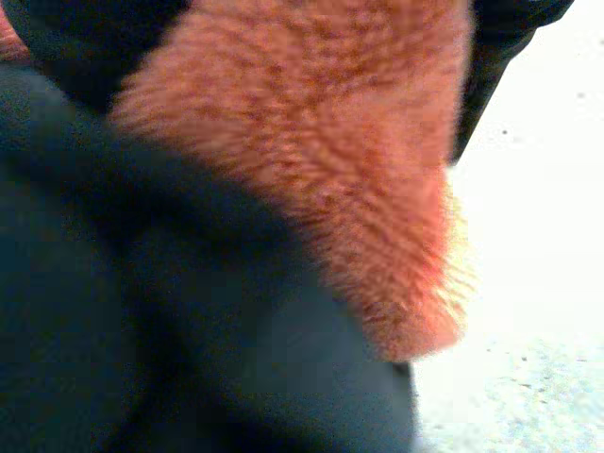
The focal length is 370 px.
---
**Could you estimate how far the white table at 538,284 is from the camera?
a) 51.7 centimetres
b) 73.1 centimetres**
a

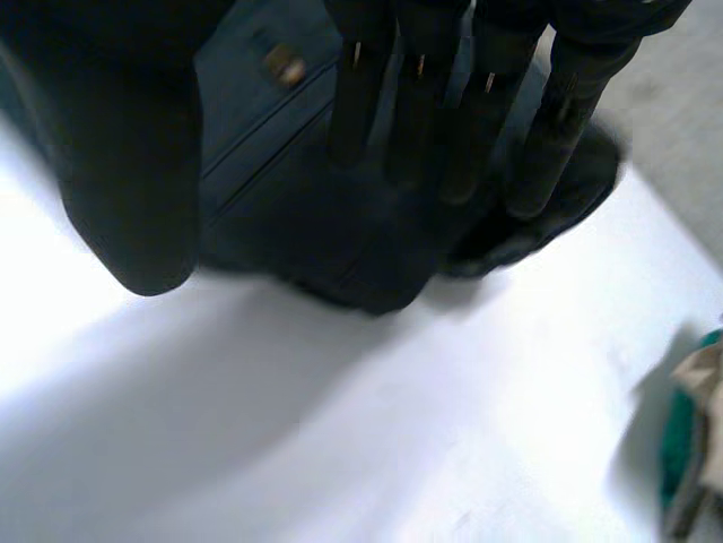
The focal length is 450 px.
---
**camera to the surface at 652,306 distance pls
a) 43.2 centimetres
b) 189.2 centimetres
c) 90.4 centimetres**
a

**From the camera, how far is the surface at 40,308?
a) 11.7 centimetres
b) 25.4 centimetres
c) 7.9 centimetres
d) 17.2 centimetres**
d

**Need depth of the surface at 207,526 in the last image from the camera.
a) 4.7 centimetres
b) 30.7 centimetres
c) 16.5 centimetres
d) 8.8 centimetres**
c

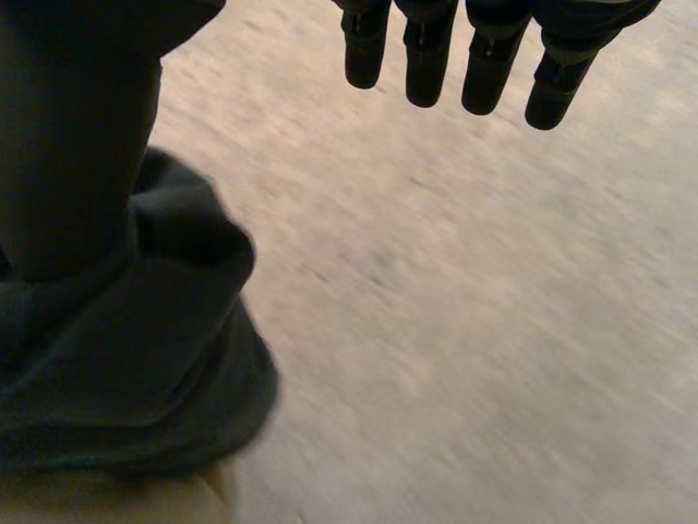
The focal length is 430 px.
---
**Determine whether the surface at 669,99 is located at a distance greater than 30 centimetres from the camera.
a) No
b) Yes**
b

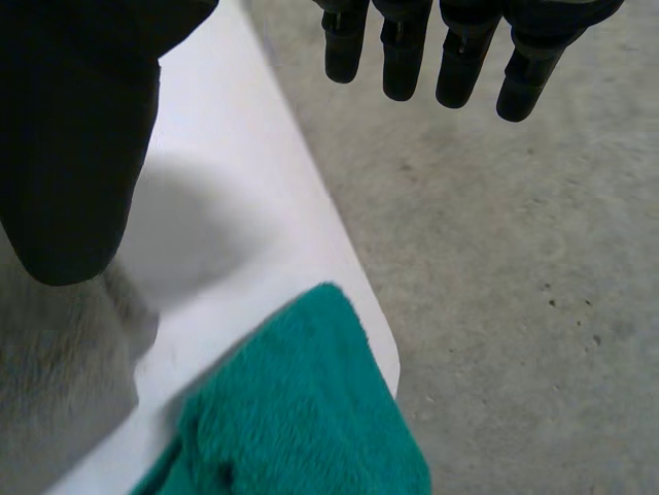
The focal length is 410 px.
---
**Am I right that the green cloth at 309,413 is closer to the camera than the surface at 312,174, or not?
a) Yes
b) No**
a

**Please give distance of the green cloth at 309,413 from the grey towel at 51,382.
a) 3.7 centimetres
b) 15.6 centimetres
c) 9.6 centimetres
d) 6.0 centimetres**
c

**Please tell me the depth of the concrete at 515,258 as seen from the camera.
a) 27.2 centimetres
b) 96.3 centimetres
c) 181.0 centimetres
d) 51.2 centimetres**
d

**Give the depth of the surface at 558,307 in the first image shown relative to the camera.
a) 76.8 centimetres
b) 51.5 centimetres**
b

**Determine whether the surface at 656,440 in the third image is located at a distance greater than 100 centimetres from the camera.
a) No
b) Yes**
a

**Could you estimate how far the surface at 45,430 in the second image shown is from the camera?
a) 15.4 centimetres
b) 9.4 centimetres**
a

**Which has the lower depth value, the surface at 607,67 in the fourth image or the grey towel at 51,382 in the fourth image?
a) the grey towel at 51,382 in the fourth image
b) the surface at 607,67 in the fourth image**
a

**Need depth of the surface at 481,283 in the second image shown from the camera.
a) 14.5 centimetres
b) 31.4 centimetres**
b

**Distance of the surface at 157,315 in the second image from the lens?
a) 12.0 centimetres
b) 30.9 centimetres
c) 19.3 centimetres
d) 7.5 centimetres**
c

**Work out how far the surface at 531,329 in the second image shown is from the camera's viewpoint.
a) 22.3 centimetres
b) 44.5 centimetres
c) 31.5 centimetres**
c

